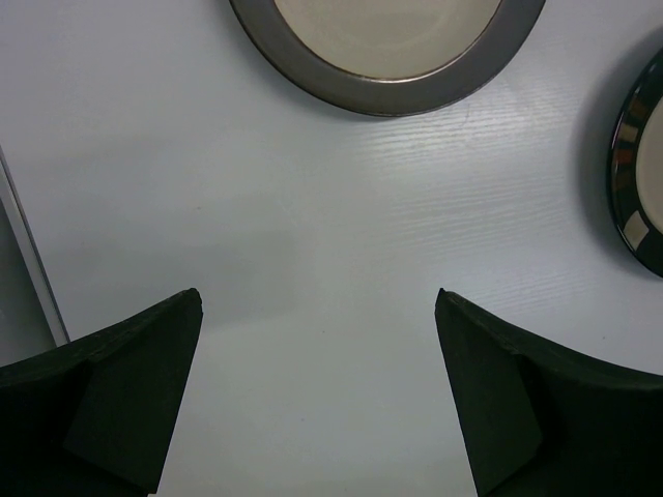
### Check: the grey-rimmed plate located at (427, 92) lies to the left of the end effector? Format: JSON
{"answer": false}

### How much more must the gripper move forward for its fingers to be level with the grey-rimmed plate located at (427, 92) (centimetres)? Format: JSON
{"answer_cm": 18}

